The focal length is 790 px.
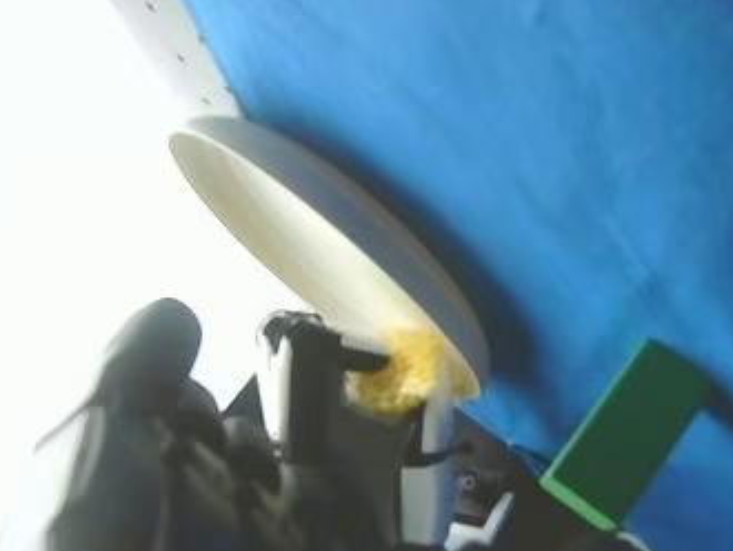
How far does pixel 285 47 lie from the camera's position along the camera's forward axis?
23.4 cm

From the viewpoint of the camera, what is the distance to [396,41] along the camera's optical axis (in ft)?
0.607

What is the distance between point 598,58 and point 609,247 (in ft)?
0.219

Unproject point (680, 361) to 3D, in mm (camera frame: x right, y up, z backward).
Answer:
(89, -23, -212)

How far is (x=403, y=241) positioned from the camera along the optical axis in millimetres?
279

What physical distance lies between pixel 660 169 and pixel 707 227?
1.6 centimetres

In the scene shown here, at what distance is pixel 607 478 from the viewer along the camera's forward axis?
20.7 centimetres

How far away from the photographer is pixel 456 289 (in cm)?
29.8

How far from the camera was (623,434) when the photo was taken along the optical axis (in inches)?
8.21

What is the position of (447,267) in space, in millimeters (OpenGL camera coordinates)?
(32, 2, -306)

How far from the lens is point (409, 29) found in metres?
0.177

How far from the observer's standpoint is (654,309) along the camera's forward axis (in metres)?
0.203

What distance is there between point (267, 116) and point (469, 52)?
14.5 centimetres

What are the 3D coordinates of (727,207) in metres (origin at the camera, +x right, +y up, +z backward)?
(0.068, 0.013, -0.143)

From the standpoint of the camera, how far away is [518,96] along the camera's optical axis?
0.546 feet

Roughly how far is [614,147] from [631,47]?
0.100 feet
